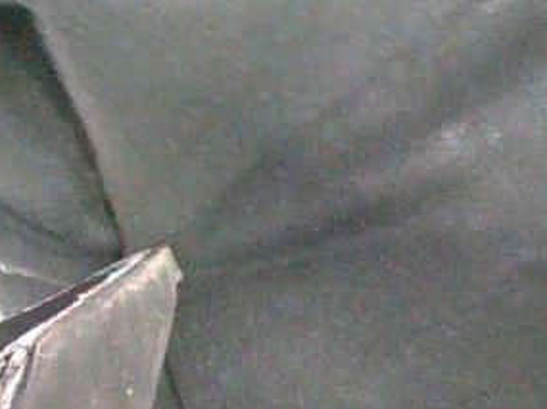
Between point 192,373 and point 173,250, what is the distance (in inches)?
0.91

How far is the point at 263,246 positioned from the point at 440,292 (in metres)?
0.04

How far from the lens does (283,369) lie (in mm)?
144

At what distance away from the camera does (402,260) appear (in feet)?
0.47

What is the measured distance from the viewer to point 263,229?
0.458ft

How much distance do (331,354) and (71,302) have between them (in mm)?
52

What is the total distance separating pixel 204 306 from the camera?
0.14 meters

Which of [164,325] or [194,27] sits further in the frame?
[164,325]

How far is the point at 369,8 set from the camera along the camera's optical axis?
0.13 meters

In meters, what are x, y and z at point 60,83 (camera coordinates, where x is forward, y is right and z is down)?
(0.132, -0.035, -0.020)

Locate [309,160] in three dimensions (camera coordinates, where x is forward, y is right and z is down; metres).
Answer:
(0.137, 0.007, -0.008)

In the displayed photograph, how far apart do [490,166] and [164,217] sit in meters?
0.06

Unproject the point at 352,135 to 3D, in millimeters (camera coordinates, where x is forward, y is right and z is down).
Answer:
(137, 15, -13)

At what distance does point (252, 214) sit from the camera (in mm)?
138

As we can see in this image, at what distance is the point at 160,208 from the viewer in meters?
0.14

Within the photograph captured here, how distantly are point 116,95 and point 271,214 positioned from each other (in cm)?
3.4

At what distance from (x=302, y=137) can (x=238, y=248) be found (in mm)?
23

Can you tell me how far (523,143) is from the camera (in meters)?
0.14

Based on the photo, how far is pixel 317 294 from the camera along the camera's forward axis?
0.14 m
